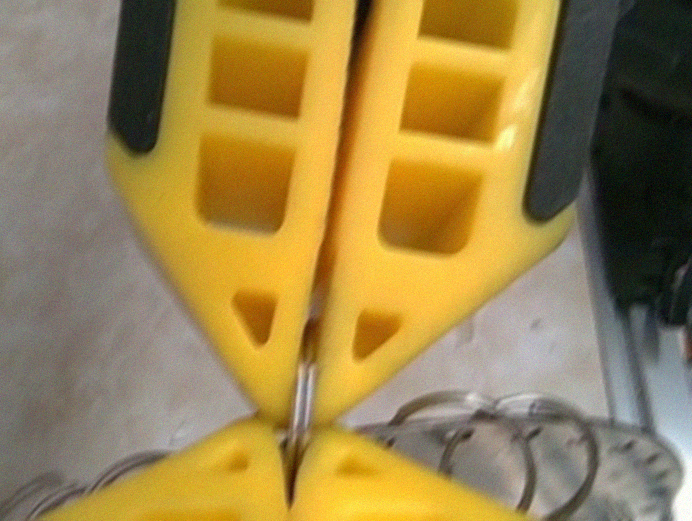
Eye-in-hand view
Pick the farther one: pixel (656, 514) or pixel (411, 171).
pixel (656, 514)

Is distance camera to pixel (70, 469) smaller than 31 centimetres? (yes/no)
no

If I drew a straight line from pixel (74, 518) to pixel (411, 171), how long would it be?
4.9 centimetres

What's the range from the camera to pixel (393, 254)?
8.8 centimetres

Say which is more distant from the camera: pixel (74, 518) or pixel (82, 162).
pixel (82, 162)

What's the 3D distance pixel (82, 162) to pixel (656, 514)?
40.1 centimetres

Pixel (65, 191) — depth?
50.7 centimetres

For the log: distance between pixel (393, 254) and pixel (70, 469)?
35.2 centimetres

